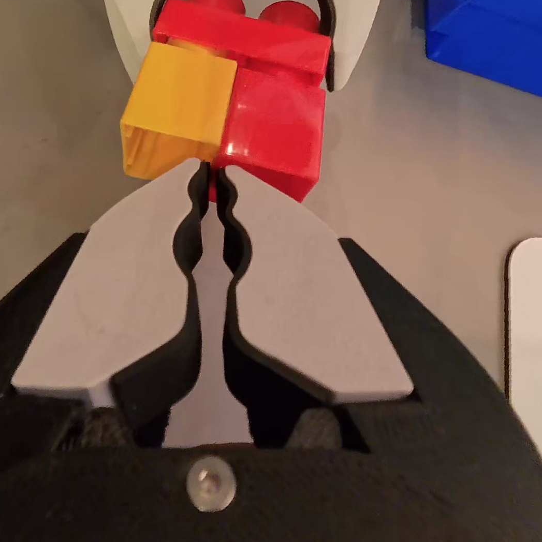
Operator: Find which of the surface at (25, 218) and the surface at (493, 324) lies farther from the camera. Tell me briefly.
Robot: The surface at (493, 324).
Operator: Range to the surface at (72, 344)? Answer in a sentence.
Robot: The surface at (72, 344) sits about 2.8 inches away.
Operator: Is the surface at (288, 32) at a shallower depth than the surface at (253, 327)? (Y/N)
Robot: N
Operator: depth of the surface at (319, 298)
Answer in a sentence.
Robot: It's roughly 3.3 inches from the lens.
Operator: how far away is the surface at (253, 327) from the surface at (72, 344)
Tell me briefly.
Robot: About 1.2 inches, straight-line.
Operator: Please determine how far apart the surface at (319, 298) and the surface at (288, 32) are. Tell me briefly.
Robot: About 4.3 inches.
Operator: I want to know how far the surface at (193, 373) is from the camera. Tell me briefly.
Robot: Approximately 3.1 inches.
